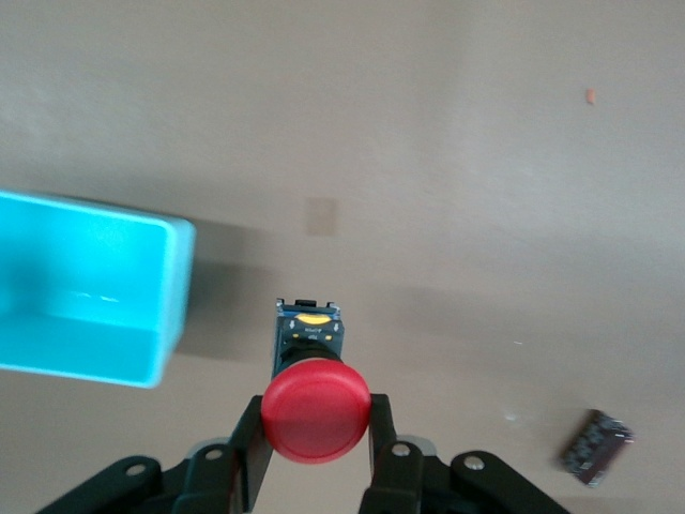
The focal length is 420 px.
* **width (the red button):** 36 millimeters
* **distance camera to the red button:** 139 millimeters
